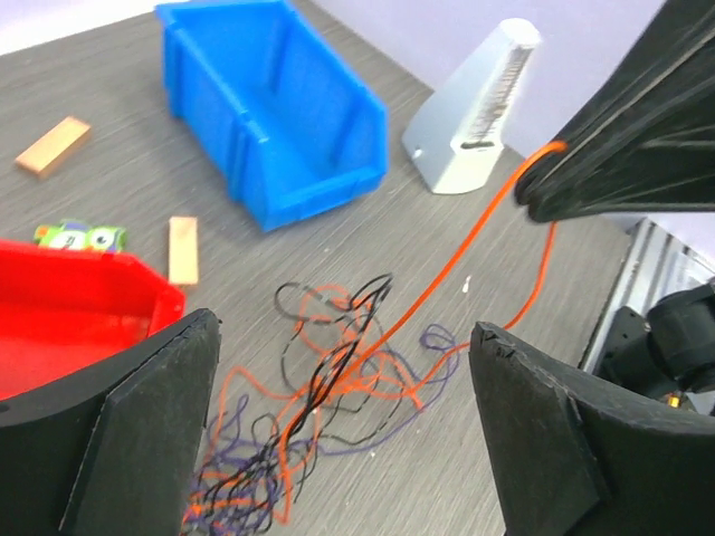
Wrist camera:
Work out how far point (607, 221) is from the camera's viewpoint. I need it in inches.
27.9 in
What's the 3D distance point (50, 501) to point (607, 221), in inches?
30.3 in
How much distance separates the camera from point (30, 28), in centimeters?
55.0 cm
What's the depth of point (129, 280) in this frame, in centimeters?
36.9 cm
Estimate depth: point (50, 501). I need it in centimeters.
6.7 cm
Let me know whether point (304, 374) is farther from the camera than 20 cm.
Yep
